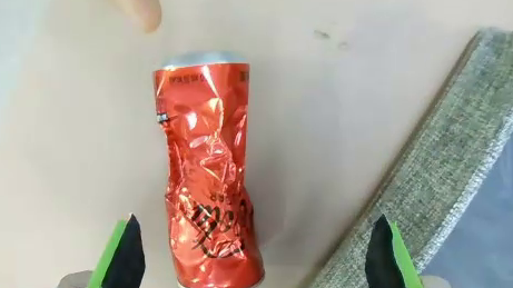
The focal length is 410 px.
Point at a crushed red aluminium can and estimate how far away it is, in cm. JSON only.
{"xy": [201, 88], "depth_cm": 18.8}
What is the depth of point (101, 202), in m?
0.259
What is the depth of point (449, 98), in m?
0.210
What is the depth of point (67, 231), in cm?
26.6
